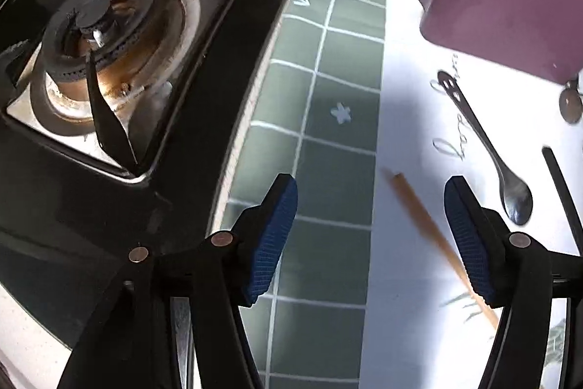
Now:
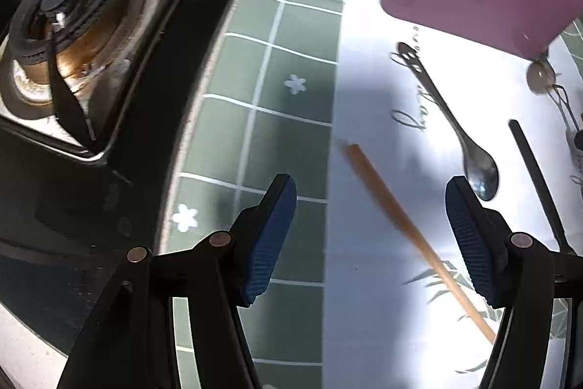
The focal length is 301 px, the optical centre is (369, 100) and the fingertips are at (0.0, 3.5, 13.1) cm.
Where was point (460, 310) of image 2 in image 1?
[492, 330]
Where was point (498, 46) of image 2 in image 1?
[533, 72]
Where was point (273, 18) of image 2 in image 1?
[316, 45]
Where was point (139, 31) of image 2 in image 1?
[180, 53]
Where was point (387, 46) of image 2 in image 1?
[428, 74]
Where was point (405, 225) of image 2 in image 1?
[444, 251]
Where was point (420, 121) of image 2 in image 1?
[460, 150]
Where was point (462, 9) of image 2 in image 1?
[499, 36]
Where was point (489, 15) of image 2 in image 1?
[524, 42]
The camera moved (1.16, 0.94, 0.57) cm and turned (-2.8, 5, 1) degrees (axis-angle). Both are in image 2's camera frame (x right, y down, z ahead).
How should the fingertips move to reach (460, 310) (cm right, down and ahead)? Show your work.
In image 1: (492, 330)
Lens distortion: too large to triangulate
Depth ≈ 14.2 cm
Right of the camera ≈ 5.5 cm
Down from the camera ≈ 12.6 cm
From the fingertips = (right, down, depth) - fingertips = (5.5, 12.6, 14.2) - (0.0, 3.5, 13.1) = (5.5, 9.1, 1.1) cm
If I closed now, would that point be between the fingertips? no
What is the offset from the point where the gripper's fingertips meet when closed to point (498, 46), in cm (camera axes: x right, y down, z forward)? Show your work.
In image 1: (533, 72)
Lens distortion: too large to triangulate
Depth ≈ 27.1 cm
Right of the camera ≈ 12.6 cm
Down from the camera ≈ -5.3 cm
From the fingertips = (right, down, depth) - fingertips = (12.6, -5.3, 27.1) - (0.0, 3.5, 13.1) = (12.6, -8.8, 14.0) cm
If I closed now, would that point be between the fingertips? no
